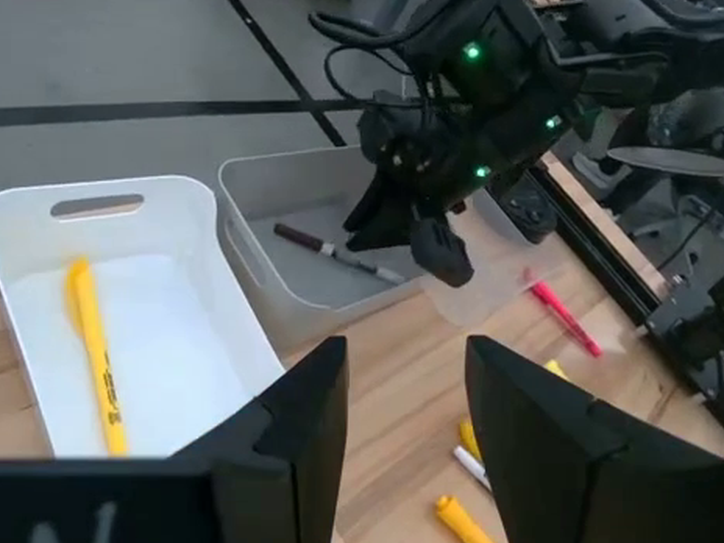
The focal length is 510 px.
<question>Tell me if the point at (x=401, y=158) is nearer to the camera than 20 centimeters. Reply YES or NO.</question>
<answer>NO.</answer>
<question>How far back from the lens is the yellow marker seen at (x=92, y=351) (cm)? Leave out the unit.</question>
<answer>32.2</answer>
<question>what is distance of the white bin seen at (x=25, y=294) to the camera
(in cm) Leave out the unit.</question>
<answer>33.0</answer>
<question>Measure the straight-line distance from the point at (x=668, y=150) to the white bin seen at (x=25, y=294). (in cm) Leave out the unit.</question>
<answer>55.8</answer>
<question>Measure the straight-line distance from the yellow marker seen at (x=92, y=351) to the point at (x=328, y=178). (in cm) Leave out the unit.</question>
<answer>25.9</answer>
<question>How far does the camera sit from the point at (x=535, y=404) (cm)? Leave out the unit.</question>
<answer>7.3</answer>
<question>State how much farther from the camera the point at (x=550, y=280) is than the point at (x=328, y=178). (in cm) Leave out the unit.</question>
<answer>16.7</answer>
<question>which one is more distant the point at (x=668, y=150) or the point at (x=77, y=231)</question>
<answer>point at (x=668, y=150)</answer>
